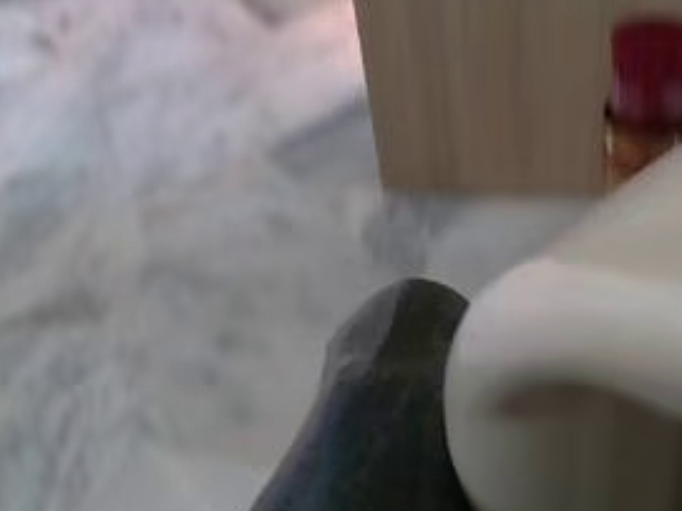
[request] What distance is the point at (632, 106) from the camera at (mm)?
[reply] 995 mm.
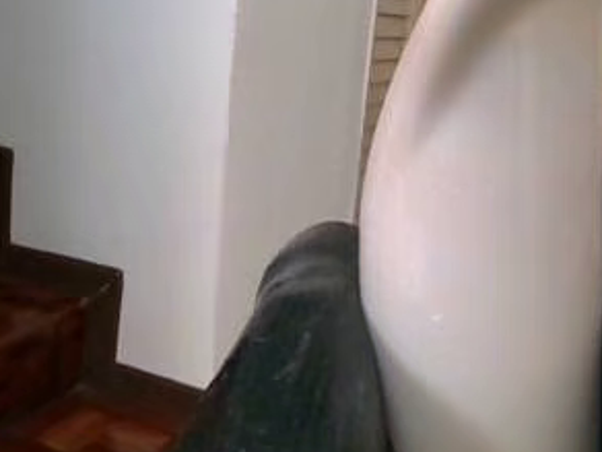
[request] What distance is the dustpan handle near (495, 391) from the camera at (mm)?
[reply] 65 mm.
